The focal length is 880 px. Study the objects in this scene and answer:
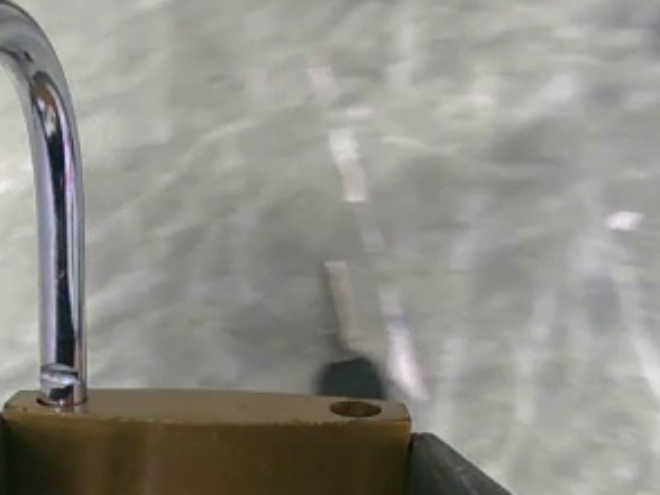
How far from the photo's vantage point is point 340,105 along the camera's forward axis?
0.265 metres

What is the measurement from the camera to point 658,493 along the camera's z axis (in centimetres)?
30.4

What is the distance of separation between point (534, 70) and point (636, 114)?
39 mm

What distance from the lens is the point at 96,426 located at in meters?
0.130

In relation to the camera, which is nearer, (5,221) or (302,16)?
(5,221)

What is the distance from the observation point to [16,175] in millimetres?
236

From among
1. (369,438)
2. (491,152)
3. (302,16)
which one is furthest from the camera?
(491,152)

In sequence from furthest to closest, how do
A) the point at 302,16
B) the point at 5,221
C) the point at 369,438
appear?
1. the point at 302,16
2. the point at 5,221
3. the point at 369,438

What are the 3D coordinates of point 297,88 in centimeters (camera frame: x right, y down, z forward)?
(-1.0, -4.6, 26.1)

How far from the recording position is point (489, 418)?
0.283 m

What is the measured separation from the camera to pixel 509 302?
284 millimetres

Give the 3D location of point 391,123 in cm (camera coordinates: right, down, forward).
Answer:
(1.8, -3.6, 27.0)

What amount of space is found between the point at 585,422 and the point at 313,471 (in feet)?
0.606

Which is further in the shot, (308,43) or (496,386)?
(496,386)

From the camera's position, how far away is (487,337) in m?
0.282

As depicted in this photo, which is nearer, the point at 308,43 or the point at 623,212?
the point at 308,43

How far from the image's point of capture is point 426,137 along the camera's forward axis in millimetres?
274

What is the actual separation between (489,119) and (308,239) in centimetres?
6.9

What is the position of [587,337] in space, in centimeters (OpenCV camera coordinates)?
(8.4, 3.0, 29.3)

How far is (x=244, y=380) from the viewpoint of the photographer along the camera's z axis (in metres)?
0.257

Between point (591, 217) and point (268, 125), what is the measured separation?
0.111 meters

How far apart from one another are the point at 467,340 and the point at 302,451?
0.508 ft
